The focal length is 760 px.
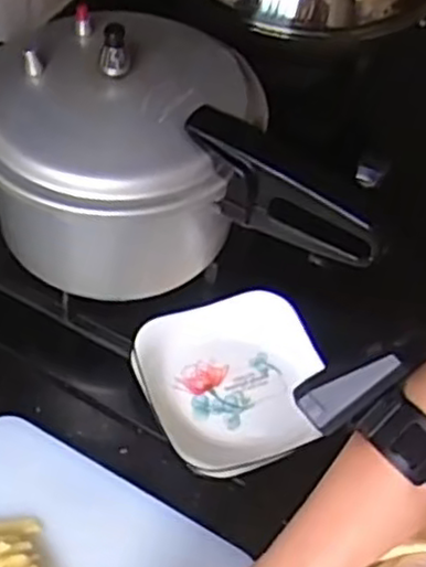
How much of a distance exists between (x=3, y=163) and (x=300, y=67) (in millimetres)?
469

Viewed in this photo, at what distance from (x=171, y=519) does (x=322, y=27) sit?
57.0 cm

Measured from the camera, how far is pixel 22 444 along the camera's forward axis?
2.360 feet

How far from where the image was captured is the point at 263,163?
629mm

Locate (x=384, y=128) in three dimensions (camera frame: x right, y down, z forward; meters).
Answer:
(0.233, -0.213, 1.091)

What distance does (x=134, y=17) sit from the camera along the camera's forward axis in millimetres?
729

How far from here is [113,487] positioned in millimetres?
711

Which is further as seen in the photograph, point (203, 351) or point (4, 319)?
point (4, 319)

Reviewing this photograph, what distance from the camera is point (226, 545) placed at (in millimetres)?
688

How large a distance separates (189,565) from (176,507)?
51 mm

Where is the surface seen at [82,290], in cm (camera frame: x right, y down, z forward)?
(-12.6, 0.7, 72.8)

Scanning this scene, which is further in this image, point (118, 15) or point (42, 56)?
point (118, 15)

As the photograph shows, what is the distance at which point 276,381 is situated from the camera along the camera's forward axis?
2.536 ft

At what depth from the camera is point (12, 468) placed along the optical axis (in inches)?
27.81

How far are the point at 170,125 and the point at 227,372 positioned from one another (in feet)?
0.865

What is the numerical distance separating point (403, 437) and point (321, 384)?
2.25 inches

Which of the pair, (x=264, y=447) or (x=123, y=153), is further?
(x=264, y=447)

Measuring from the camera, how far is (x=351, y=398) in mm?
490

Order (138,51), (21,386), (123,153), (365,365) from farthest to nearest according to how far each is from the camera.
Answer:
1. (21,386)
2. (138,51)
3. (123,153)
4. (365,365)

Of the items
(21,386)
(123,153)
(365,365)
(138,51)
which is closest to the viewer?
(365,365)

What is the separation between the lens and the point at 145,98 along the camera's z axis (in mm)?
653

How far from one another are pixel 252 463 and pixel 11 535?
0.734ft

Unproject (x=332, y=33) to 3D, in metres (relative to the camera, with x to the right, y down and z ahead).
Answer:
(0.135, -0.287, 0.907)
